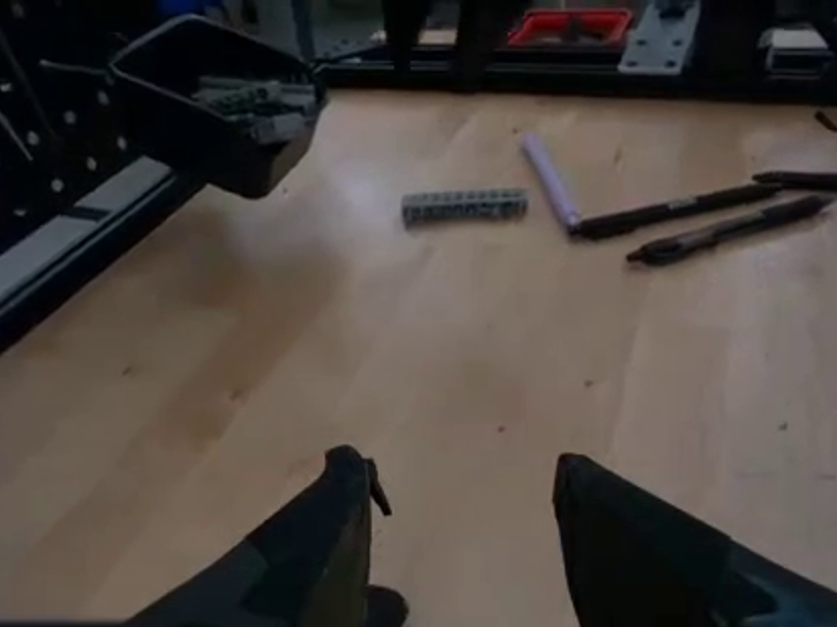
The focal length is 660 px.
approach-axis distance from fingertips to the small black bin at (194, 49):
37.8 centimetres.
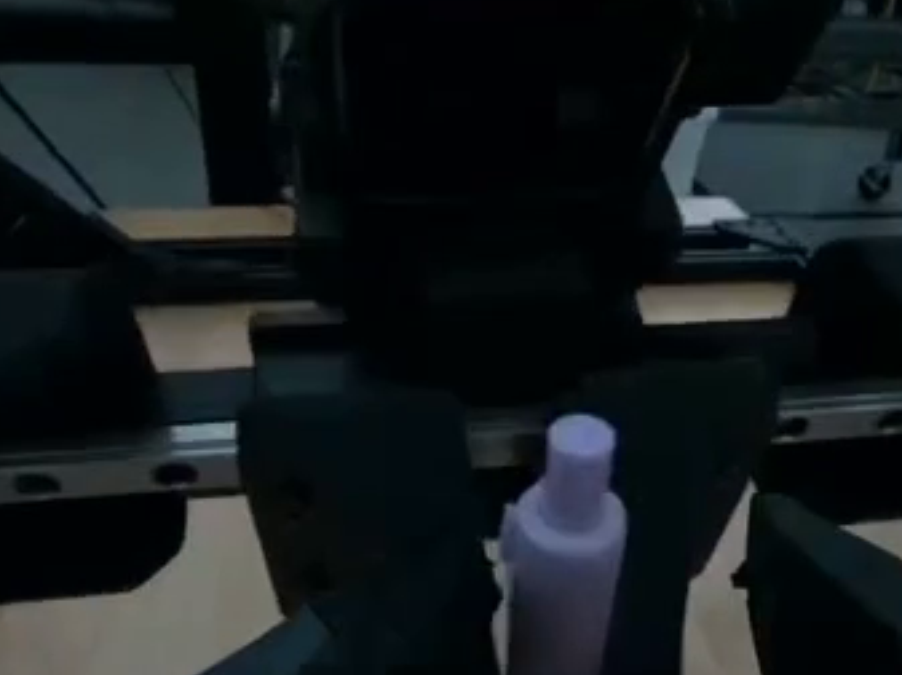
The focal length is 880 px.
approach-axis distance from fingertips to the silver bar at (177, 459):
2.0 centimetres.
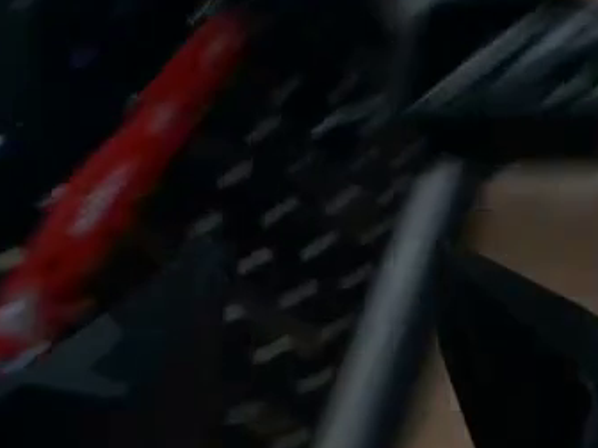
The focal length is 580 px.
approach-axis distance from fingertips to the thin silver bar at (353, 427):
15.0 centimetres.
